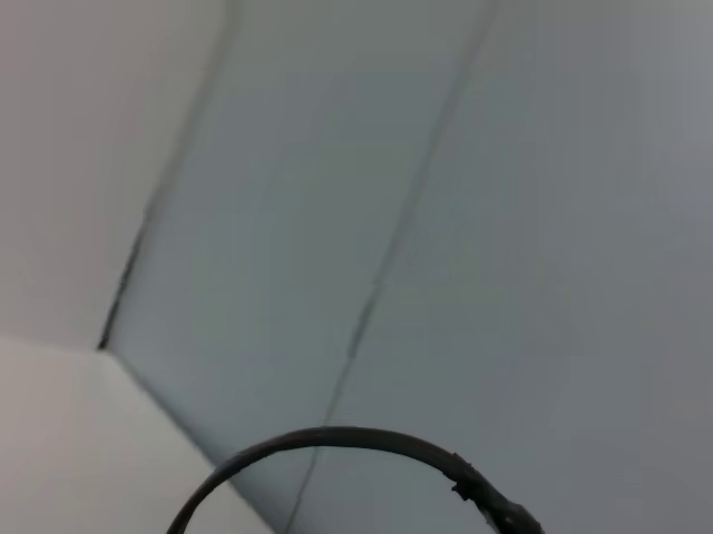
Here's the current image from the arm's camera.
How far off is the surface at (408, 434) from whoever took this picture?
about 484 millimetres
What is the depth separation between the surface at (441, 205) and the surface at (127, 216), the farther of the two?
about 267 millimetres
For the log: distance between the surface at (408, 434) and the surface at (127, 216)?
about 454 millimetres
